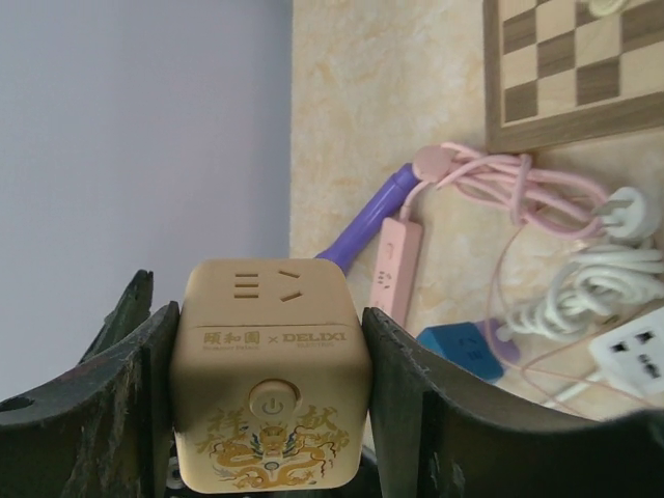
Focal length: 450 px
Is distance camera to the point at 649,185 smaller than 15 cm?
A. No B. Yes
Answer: A. No
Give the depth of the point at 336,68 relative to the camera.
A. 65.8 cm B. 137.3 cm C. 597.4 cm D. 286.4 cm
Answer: A. 65.8 cm
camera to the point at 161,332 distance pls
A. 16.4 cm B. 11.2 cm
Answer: B. 11.2 cm
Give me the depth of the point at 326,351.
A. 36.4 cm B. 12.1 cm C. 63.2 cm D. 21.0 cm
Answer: B. 12.1 cm
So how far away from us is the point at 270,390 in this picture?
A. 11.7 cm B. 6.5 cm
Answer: A. 11.7 cm
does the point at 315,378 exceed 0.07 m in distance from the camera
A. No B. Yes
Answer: B. Yes
